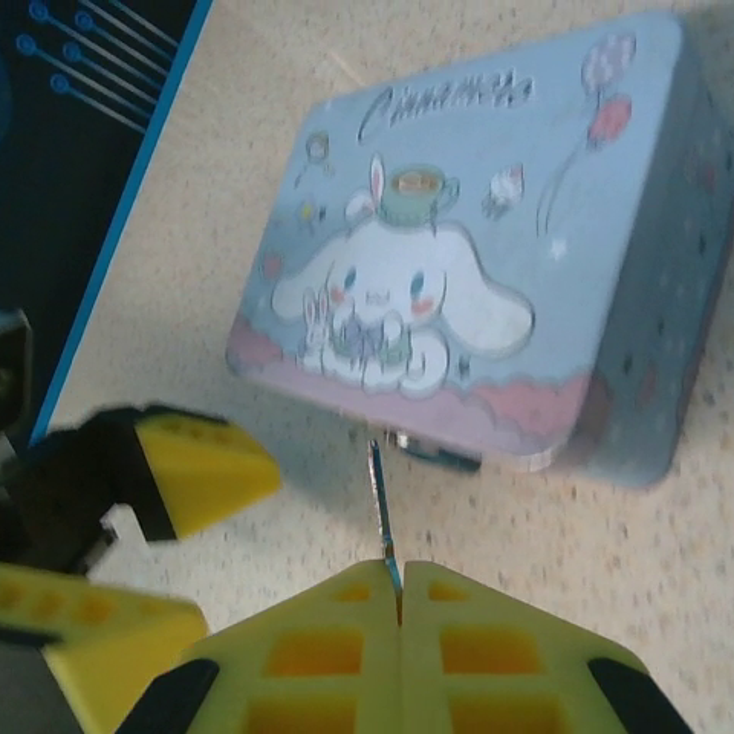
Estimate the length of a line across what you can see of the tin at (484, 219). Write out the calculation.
Actual size ≈ 18.1 cm
Endpoints: (289, 165), (719, 285)
Size in pixels = √((719 - 289)² + (285 - 165)²) = 446 px
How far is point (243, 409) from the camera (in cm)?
38.2
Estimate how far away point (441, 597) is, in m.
0.080
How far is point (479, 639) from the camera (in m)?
0.072
